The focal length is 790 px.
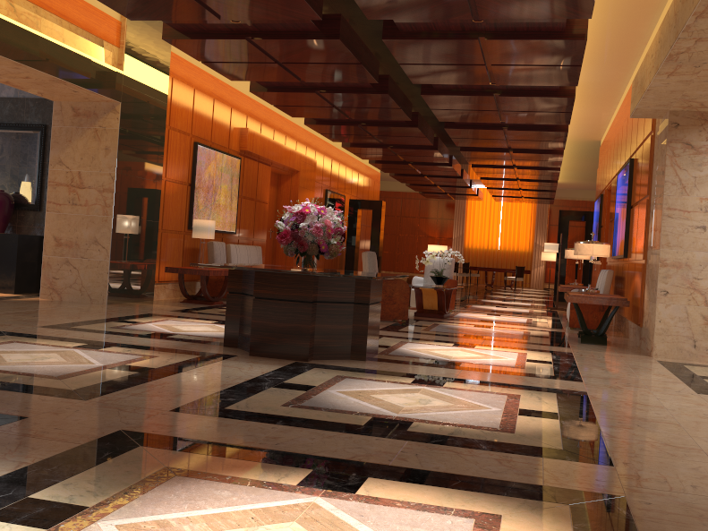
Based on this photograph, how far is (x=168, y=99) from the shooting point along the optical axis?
1208 cm

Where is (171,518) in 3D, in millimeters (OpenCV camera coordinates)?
(-607, 838, 2647)

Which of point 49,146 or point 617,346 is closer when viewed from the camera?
point 617,346

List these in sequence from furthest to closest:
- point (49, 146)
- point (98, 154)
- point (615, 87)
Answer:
point (615, 87), point (49, 146), point (98, 154)

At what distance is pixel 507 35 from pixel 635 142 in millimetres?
4024

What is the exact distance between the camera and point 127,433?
3733 mm

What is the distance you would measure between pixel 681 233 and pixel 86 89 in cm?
728

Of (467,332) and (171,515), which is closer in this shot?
(171,515)

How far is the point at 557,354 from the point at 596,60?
5.88 m

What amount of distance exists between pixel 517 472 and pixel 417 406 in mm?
1445

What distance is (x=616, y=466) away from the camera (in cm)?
378

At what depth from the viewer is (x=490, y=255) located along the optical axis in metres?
33.5

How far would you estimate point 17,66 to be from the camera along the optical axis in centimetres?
874

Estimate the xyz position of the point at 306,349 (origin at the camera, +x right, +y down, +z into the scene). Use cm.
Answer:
(-39, 69, 655)

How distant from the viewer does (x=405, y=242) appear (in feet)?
113

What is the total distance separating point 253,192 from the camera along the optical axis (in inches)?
626

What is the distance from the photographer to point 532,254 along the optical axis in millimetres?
33083

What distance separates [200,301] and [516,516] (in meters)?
9.56

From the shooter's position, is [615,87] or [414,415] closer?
[414,415]

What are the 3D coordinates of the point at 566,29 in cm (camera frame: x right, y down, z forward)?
(220, -246, 821)

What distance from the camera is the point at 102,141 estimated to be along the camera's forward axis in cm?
1070

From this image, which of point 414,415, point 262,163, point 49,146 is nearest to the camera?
point 414,415

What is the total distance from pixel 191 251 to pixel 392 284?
13.1 ft
